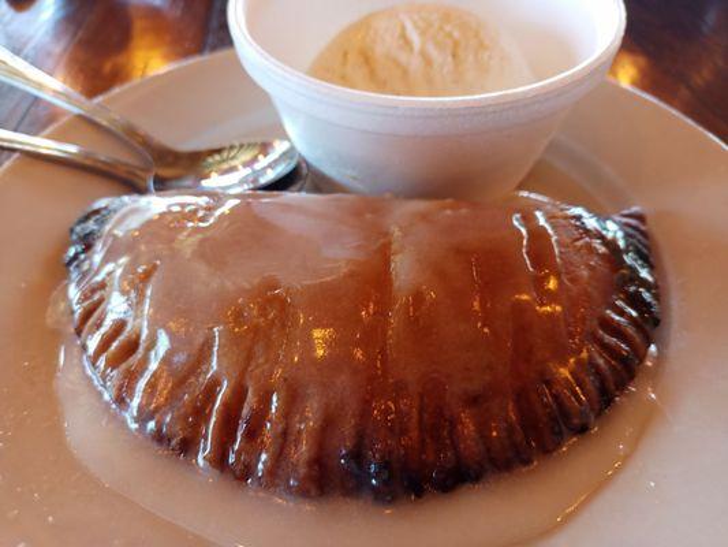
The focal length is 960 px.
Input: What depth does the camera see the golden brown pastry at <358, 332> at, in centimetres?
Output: The depth is 24.3 cm.
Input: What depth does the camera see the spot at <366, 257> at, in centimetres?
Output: The depth is 25.6 cm.
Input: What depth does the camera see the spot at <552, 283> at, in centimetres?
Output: The depth is 25.5 cm.
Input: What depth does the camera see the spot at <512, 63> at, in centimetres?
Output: The depth is 31.8 cm.
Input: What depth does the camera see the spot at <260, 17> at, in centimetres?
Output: The depth is 31.0 cm.
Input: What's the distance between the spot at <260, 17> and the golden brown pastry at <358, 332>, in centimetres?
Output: Somewhere around 12.3 cm.
